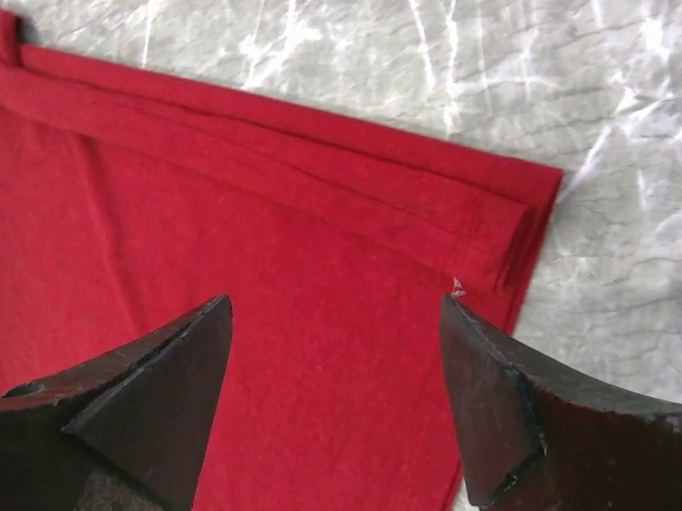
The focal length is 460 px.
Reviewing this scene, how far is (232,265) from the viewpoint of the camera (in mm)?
294

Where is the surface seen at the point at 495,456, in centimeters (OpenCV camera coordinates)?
(3.0, 3.9, 8.9)

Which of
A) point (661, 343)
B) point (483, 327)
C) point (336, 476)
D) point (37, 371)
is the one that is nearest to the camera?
point (483, 327)

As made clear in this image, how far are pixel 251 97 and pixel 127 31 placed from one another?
0.129 meters

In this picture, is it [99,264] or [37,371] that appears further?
[37,371]

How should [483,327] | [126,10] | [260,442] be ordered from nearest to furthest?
[483,327] → [260,442] → [126,10]

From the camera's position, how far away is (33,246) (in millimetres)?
401

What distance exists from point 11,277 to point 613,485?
0.499 m

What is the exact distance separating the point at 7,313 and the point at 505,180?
1.500 ft

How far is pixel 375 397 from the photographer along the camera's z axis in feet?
0.836

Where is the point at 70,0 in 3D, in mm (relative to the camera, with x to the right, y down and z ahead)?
(-207, -194, 351)

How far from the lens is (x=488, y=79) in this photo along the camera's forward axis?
0.211m

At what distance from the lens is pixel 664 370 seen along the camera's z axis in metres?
0.190

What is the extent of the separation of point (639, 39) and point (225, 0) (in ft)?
0.738

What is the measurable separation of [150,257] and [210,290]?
5.9 cm

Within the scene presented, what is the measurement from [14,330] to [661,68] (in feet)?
1.702

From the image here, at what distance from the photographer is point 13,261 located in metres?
0.420

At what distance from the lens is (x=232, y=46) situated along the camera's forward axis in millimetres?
281

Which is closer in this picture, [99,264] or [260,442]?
[260,442]

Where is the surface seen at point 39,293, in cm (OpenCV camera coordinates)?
(-26.2, 3.3, 40.5)

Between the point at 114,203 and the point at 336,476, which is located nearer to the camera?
the point at 336,476

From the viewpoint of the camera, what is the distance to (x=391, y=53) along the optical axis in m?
0.232

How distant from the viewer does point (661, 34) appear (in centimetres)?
17.8
